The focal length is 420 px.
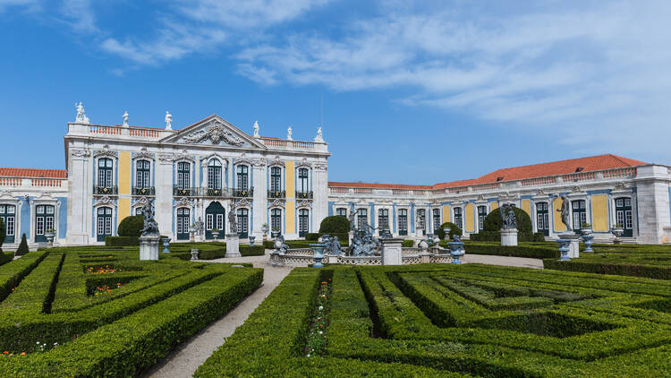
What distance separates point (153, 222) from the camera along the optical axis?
519 inches

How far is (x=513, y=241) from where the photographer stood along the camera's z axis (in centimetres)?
1852

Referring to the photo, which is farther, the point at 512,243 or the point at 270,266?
the point at 512,243

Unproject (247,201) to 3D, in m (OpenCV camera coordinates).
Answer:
(-6.53, 0.90, 31.41)

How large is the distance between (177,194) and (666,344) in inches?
1153

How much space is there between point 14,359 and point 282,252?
11184mm

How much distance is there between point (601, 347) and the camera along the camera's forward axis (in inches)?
156

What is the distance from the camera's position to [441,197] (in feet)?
115

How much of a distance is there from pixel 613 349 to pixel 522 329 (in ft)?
4.52

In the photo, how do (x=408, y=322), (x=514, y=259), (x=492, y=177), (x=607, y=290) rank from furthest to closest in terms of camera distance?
(x=492, y=177)
(x=514, y=259)
(x=607, y=290)
(x=408, y=322)

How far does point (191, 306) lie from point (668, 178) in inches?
1008

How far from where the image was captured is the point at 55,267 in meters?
10.1

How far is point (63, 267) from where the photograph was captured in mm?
10125

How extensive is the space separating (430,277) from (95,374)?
6.82m

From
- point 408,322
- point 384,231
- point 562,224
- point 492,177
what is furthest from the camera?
point 492,177

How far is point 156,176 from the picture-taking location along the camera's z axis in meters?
29.3

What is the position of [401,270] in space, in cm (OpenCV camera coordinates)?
(163, 201, 1052)

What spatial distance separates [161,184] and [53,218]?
22.1 feet

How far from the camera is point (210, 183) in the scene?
101 ft

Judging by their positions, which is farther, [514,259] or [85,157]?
[85,157]

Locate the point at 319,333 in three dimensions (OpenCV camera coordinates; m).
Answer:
(-0.20, 1.85, 5.43)

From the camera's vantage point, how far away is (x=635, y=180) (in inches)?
894
